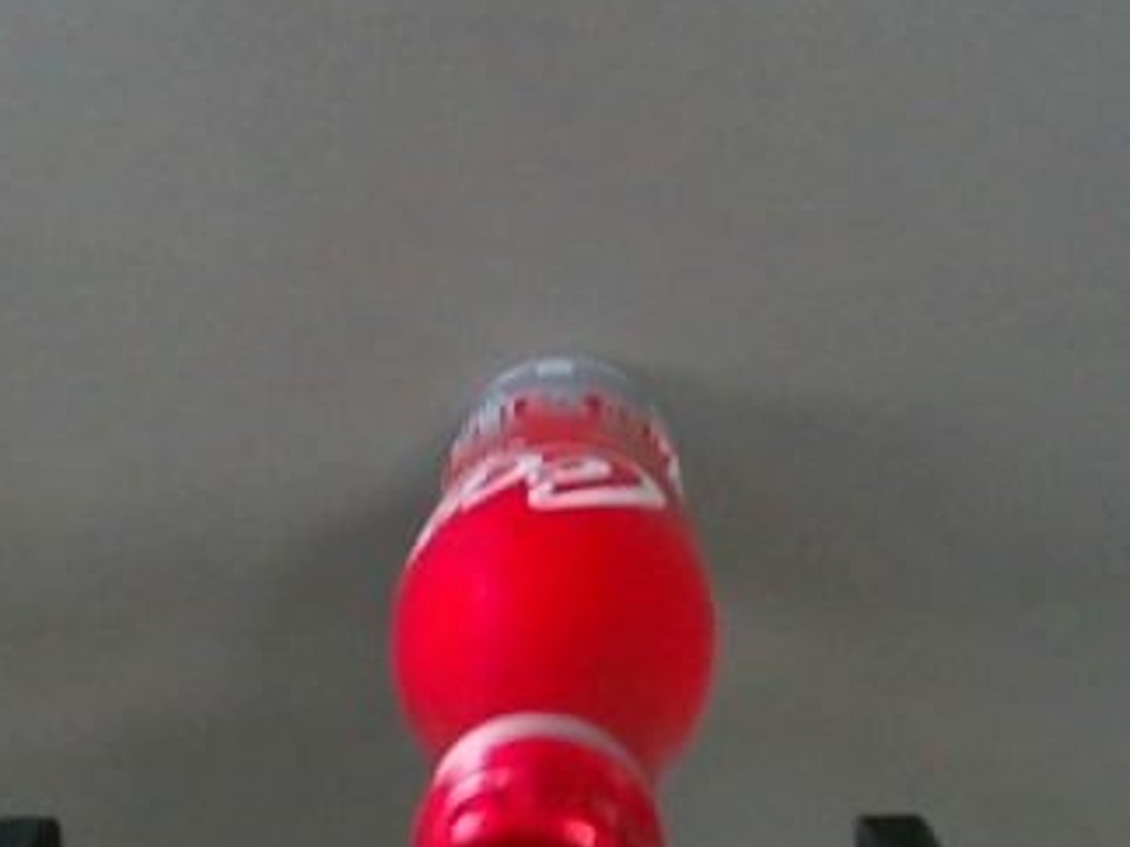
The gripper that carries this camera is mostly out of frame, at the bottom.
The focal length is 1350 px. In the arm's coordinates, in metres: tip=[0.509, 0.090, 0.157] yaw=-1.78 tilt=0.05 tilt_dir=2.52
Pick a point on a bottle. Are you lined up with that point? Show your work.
Bottle: at (551, 624)
Going straight down, the gripper lands at: (445, 843)
Error right in the image: about 0.012 m
Error up in the image: about 0.012 m
Image right, in the arm's axes = (cos(yaw), sin(yaw)) = (cos(-1.78), sin(-1.78)) = (-0.208, -0.978)
Image up, in the arm's axes = (-sin(yaw), cos(yaw)) = (0.978, -0.208)
Move = error right * image right + error up * image up = 0.012 * (-0.208, -0.978) + 0.012 * (0.978, -0.208) = (0.009, -0.014) m
New position = tip + move = (0.509, 0.090) + (0.009, -0.014) = (0.518, 0.076) m
Distance to move = sqrt(0.009^2 + (-0.014)^2) = 0.017 m
Lined up (within 0.02 m)? 0.017 < 0.02, so yes
